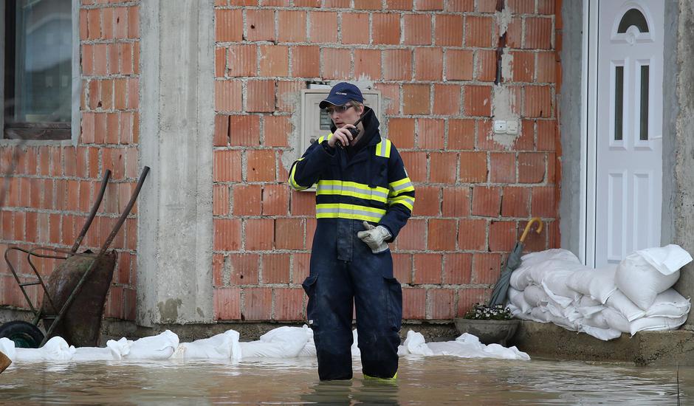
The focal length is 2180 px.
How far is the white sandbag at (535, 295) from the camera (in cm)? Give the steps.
Edge pixels: (523, 295), (547, 295)
True span ≈ 20.2 cm
Span in the image = 547 - 523 = 24 px
Distance from the camera = focal length · true span / span in the image = 2180 · 20.2 / 24 = 1834.8 cm
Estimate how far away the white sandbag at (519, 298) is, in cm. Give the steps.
Edge pixels: (508, 291), (531, 310)
True span ≈ 26.1 cm
Span in the image = √((531 - 508)² + (310 - 291)²) = 30 px
Distance from the camera = focal length · true span / span in the image = 2180 · 26.1 / 30 = 1896.6 cm
